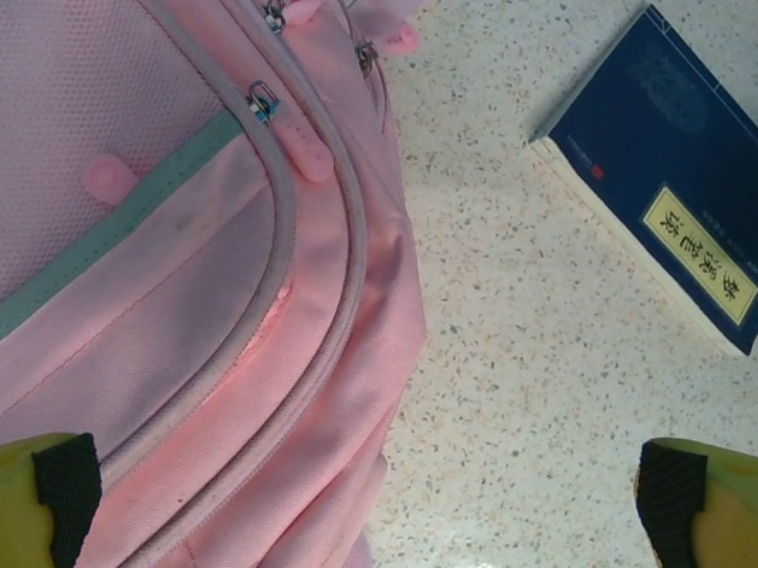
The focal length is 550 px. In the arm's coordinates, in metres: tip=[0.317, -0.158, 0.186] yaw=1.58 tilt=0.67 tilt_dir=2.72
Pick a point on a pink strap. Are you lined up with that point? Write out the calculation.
Pink strap: at (381, 10)
Where the gripper would land if lowered vertically: (274, 402)
Gap right in the picture ~ 0.063 m
Gap up in the picture ~ 0.191 m
Picture right, in the arm's axes = (cos(yaw), sin(yaw)) = (cos(1.58), sin(1.58)) = (-0.009, 1.000)
Picture up, in the arm's axes = (-sin(yaw), cos(yaw)) = (-1.000, -0.009)
Move = gap right * picture right + gap up * picture up = 0.063 * (-0.009, 1.000) + 0.191 * (-1.000, -0.009) = (-0.192, 0.061) m
Goal = tip + move = (0.317, -0.158) + (-0.192, 0.061) = (0.125, -0.097) m
Length of the move = sqrt((-0.192)**2 + 0.061**2) = 0.201 m
Lined up (within 0.02 m)? 0.201 >= 0.02, so no
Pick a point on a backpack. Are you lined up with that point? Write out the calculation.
Backpack: at (158, 259)
Where the gripper would land if lowered vertically: (274, 402)
Gap right in the picture ~ -0.039 m
Gap up in the picture ~ 0.044 m
Picture right, in the arm's axes = (cos(yaw), sin(yaw)) = (cos(1.58), sin(1.58)) = (-0.009, 1.000)
Picture up, in the arm's axes = (-sin(yaw), cos(yaw)) = (-1.000, -0.009)
Move = gap right * picture right + gap up * picture up = -0.039 * (-0.009, 1.000) + 0.044 * (-1.000, -0.009) = (-0.044, -0.039) m
Goal = tip + move = (0.317, -0.158) + (-0.044, -0.039) = (0.273, -0.197) m
Length of the move = sqrt((-0.044)**2 + (-0.039)**2) = 0.059 m
Lined up (within 0.02 m)? 0.059 >= 0.02, so no
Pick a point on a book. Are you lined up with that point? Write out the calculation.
Book: at (649, 141)
Where the gripper would land if lowered vertically: (274, 402)
Gap right in the picture ~ 0.230 m
Gap up in the picture ~ 0.136 m
Picture right, in the arm's axes = (cos(yaw), sin(yaw)) = (cos(1.58), sin(1.58)) = (-0.009, 1.000)
Picture up, in the arm's axes = (-sin(yaw), cos(yaw)) = (-1.000, -0.009)
Move = gap right * picture right + gap up * picture up = 0.230 * (-0.009, 1.000) + 0.136 * (-1.000, -0.009) = (-0.138, 0.229) m
Goal = tip + move = (0.317, -0.158) + (-0.138, 0.229) = (0.179, 0.071) m
Length of the move = sqrt((-0.138)**2 + 0.229**2) = 0.267 m
Lined up (within 0.02 m)? 0.267 >= 0.02, so no
